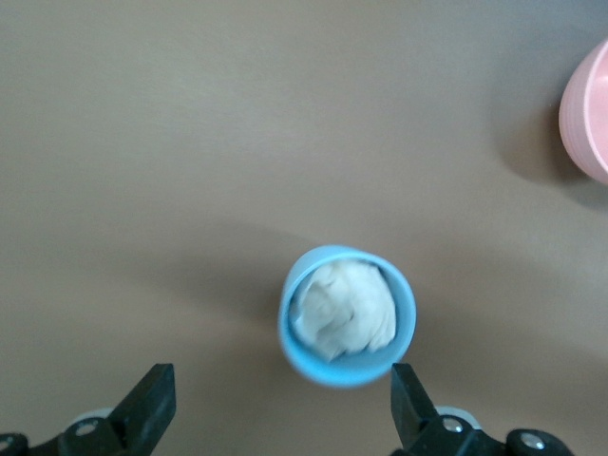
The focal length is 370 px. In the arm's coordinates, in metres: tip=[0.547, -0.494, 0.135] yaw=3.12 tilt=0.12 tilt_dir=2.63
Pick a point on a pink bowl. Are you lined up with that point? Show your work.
Pink bowl: at (583, 108)
Where the gripper would land: (279, 314)
Offset right in the image ≈ 0.220 m
Offset up in the image ≈ 0.130 m
Image right, in the arm's axes = (cos(yaw), sin(yaw)) = (cos(3.12), sin(3.12)) = (-1.000, 0.022)
Image up, in the arm's axes = (-sin(yaw), cos(yaw)) = (-0.022, -1.000)
Move = offset right · image right + offset up · image up = 0.220 · (-1.000, 0.022) + 0.130 · (-0.022, -1.000) = (-0.223, -0.125) m
Target = tip + move = (0.547, -0.494) + (-0.223, -0.125) = (0.324, -0.619) m
Distance to move = √((-0.223)² + (-0.125)²) = 0.256 m
Lined up (within 0.02 m)? 0.256 ≥ 0.02, so no
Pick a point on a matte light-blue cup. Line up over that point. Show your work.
Matte light-blue cup: at (349, 370)
Where the gripper would land: (279, 314)
Offset right in the image ≈ 0.042 m
Offset up in the image ≈ -0.034 m
Image right, in the arm's axes = (cos(yaw), sin(yaw)) = (cos(3.12), sin(3.12)) = (-1.000, 0.022)
Image up, in the arm's axes = (-sin(yaw), cos(yaw)) = (-0.022, -1.000)
Move = offset right · image right + offset up · image up = 0.042 · (-1.000, 0.022) + (-0.034) · (-0.022, -1.000) = (-0.041, 0.035) m
Target = tip + move = (0.547, -0.494) + (-0.041, 0.035) = (0.506, -0.459) m
Distance to move = √((-0.041)² + 0.035²) = 0.054 m
Lined up before moving (within 0.02 m)? 0.054 ≥ 0.02, so no
